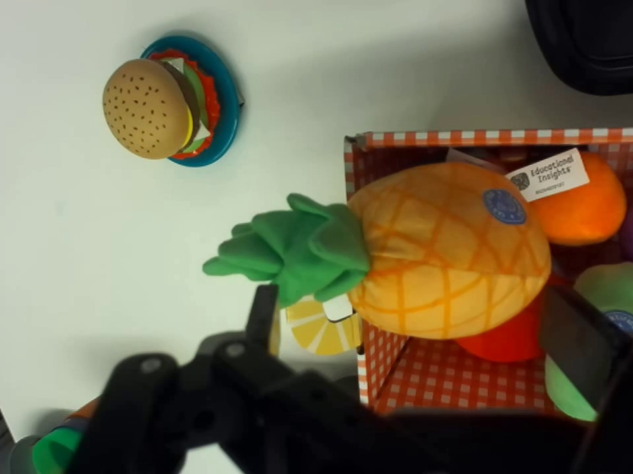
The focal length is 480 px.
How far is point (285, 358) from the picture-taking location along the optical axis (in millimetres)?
439

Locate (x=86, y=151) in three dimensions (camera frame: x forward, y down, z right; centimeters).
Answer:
(43.4, -7.6, -20.7)

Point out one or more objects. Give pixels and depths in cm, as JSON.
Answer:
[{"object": "pineapple", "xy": [450, 244], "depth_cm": 19.8}, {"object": "box", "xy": [483, 138], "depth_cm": 22.3}, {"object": "green pear", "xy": [622, 303], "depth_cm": 25.9}]

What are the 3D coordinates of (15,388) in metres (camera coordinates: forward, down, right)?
(0.626, 0.197, -0.390)

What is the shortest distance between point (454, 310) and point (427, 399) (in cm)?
14.6

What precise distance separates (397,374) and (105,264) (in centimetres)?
30.9

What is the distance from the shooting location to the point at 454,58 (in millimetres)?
301

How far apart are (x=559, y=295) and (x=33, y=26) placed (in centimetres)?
44.8

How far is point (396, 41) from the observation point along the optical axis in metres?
0.31

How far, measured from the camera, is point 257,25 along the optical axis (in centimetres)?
33.7

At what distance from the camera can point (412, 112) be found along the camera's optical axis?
1.054 ft

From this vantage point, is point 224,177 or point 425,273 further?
point 224,177

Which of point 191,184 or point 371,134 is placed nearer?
point 371,134

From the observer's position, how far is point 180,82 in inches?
12.96

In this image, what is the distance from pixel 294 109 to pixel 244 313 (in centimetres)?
19.1

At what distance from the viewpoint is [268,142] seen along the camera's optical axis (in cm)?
36.6

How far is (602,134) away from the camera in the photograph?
20.6 centimetres

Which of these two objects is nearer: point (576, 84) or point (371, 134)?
point (371, 134)
